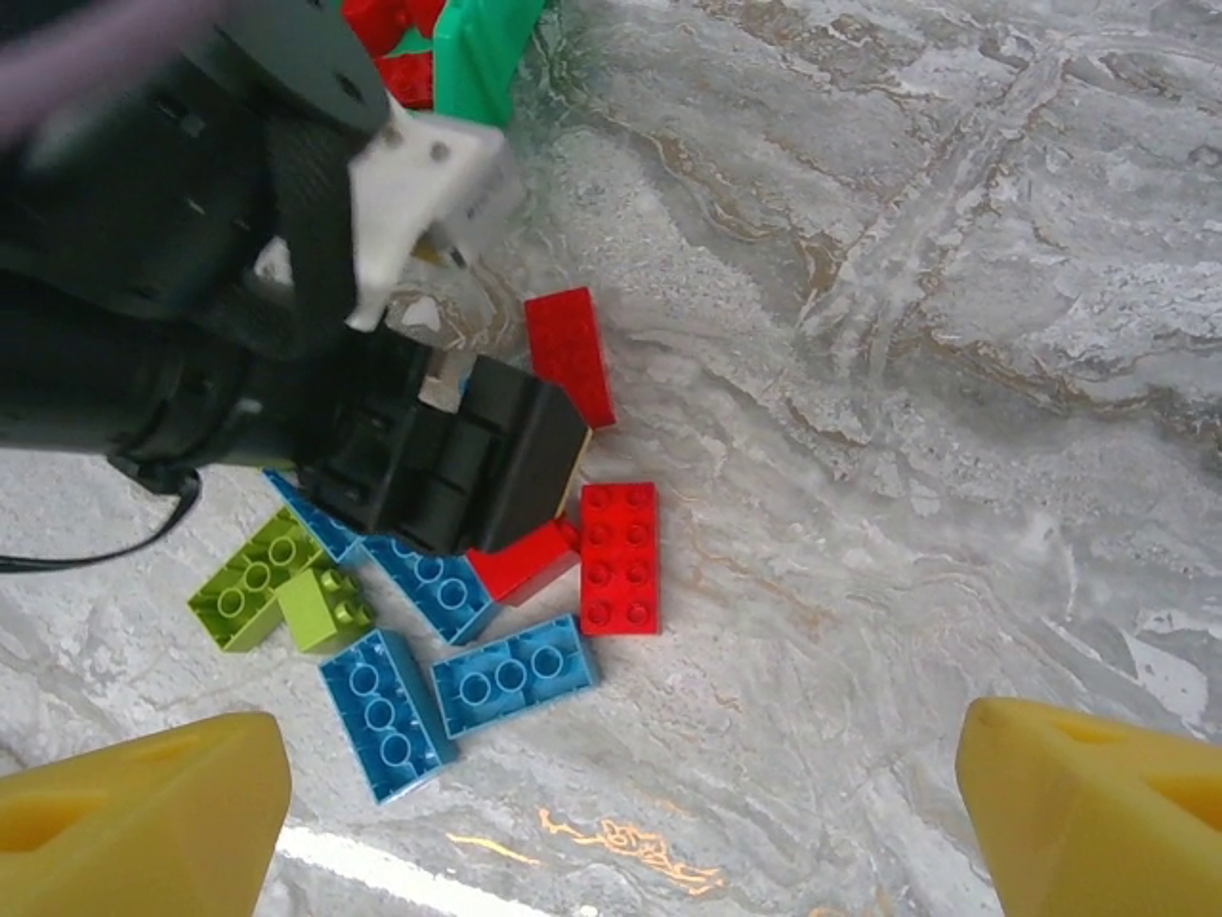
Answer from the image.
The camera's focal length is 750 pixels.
What's the biggest dimension of the small blue brick at pixel column 537, row 667 in centimetres?
=> Taking its longest dimension, the small blue brick at pixel column 537, row 667 measures about 6.7 cm.
I'd like to know the width of the red rectangular plastic brick at pixel column 617, row 511. Use centimetres.
=> The breadth of the red rectangular plastic brick at pixel column 617, row 511 is about 3.2 cm.
How far should the jaws open to grab the small blue brick at pixel column 537, row 667 in centimetres?
=> The span of the small blue brick at pixel column 537, row 667 from edge to edge is 3.0 cm.
What's the distance to the small blue brick at pixel column 537, row 667 from the camera position in centimetres?
=> The small blue brick at pixel column 537, row 667 lies at roughly 30.5 cm from the camera.
how long is the thing, the red rectangular plastic brick at pixel column 617, row 511
Use centimetres.
=> The longest side of the red rectangular plastic brick at pixel column 617, row 511 is approximately 6.2 cm.
